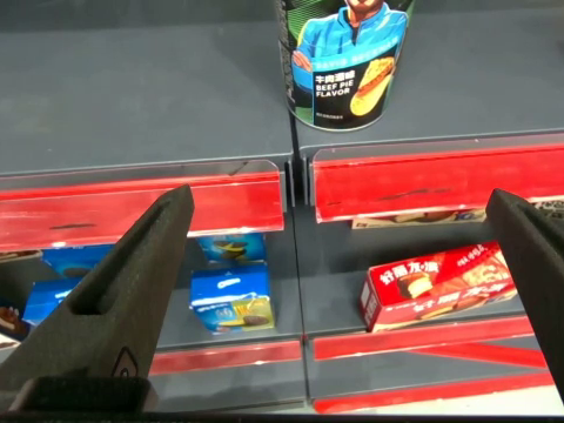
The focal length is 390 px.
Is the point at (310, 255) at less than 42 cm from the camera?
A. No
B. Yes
A. No
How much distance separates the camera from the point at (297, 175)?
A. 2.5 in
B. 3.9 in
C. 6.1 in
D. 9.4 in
D. 9.4 in
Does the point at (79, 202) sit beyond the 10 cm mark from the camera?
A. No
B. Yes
B. Yes
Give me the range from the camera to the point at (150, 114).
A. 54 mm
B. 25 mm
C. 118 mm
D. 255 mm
D. 255 mm
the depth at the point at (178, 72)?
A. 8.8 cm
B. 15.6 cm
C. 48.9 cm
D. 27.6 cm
D. 27.6 cm
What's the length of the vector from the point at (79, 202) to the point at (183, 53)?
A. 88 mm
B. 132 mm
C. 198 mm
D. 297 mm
B. 132 mm
